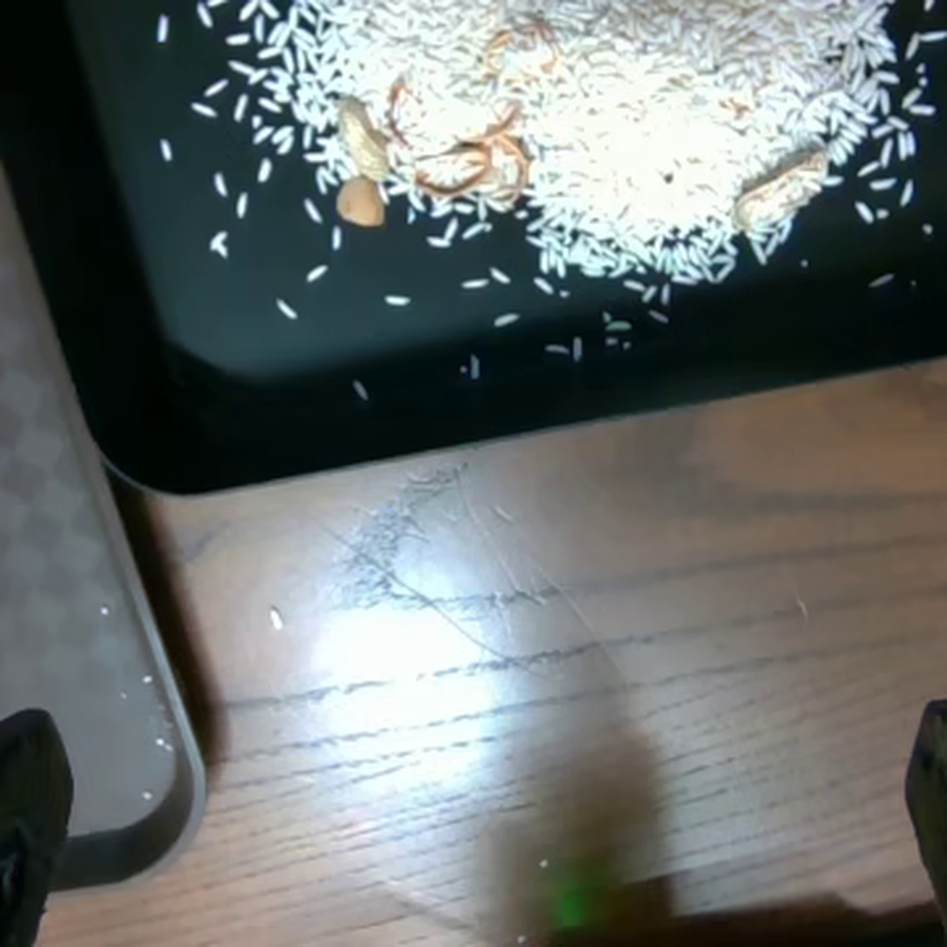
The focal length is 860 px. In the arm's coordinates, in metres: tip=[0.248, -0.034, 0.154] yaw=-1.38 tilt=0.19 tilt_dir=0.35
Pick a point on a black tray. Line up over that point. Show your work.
Black tray: at (224, 406)
Spot straight below the gripper: (491, 451)
Offset right in the image ≈ -0.080 m
Offset up in the image ≈ 0.013 m
Image right, in the arm's axes = (cos(yaw), sin(yaw)) = (cos(-1.38), sin(-1.38)) = (0.190, -0.982)
Image up, in the arm's axes = (-sin(yaw), cos(yaw)) = (0.982, 0.190)
Move = offset right × image right + offset up × image up = -0.080 × (0.190, -0.982) + 0.013 × (0.982, 0.190) = (-0.002, 0.081) m
New position = tip + move = (0.248, -0.034) + (-0.002, 0.081) = (0.246, 0.047) m
Length of the move = √((-0.002)² + 0.081²) = 0.081 m
Lined up already (within 0.02 m)? 0.081 ≥ 0.02, so no
